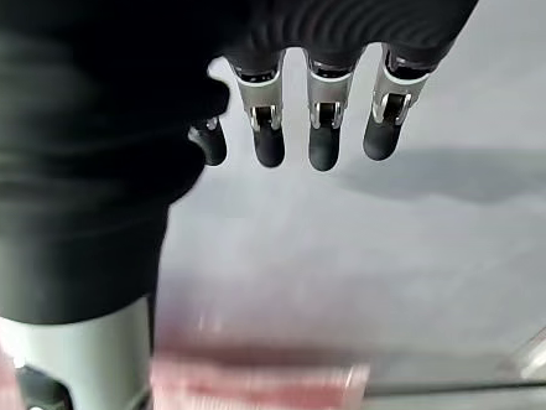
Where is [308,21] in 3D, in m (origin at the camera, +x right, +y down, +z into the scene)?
(0.007, -0.033, 0.075)

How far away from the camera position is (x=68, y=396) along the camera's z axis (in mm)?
73

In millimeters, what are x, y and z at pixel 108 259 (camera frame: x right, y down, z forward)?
(-26, 9, 63)

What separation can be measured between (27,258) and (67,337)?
1.6cm

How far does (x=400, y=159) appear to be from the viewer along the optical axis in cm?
22.6

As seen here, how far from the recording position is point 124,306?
0.069m

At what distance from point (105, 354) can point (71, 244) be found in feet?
0.081

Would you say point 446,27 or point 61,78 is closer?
point 61,78

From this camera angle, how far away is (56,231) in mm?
58

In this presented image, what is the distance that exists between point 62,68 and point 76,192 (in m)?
0.016

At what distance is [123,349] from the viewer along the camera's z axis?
73 mm

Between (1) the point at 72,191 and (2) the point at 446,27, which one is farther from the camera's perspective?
(2) the point at 446,27

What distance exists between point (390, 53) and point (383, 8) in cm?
2.9

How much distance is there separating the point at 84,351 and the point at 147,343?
0.014m

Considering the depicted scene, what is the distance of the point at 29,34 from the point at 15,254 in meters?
0.031

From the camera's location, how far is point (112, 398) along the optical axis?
77 millimetres

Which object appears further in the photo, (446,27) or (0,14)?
(446,27)

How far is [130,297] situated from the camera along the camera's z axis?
6.9 centimetres

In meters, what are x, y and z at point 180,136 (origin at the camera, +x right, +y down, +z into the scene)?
(-0.015, -0.011, 0.066)

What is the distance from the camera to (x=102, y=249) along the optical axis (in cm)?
6.2

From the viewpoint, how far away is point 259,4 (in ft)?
0.219
